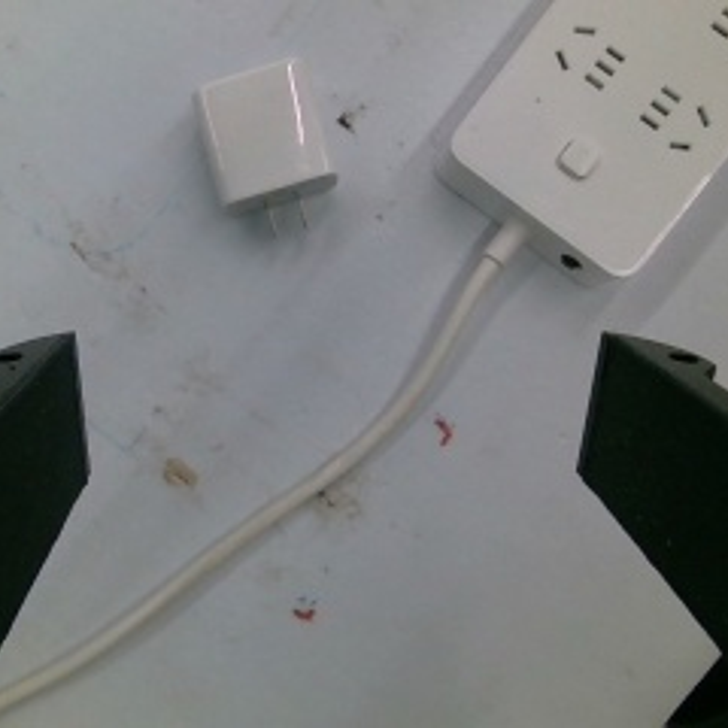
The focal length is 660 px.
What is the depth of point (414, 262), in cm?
27.5
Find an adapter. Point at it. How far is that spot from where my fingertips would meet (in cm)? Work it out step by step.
Where the fingertips would meet: pixel (332, 407), depth ≈ 11.4 cm
Adapter: pixel (265, 134), depth ≈ 25.0 cm
Ahead = object depth − fingertip depth = 25.0 − 11.4 = 13.6 cm
Right of the fingertips ≈ -1.4 cm
Down from the fingertips ≈ -9.5 cm
Distance = √(ahead² + right² + down²) = √(13.6² + (-1.4)² + (-9.5)²) = 16.6 cm
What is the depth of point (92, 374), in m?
0.282
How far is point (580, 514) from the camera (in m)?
0.271
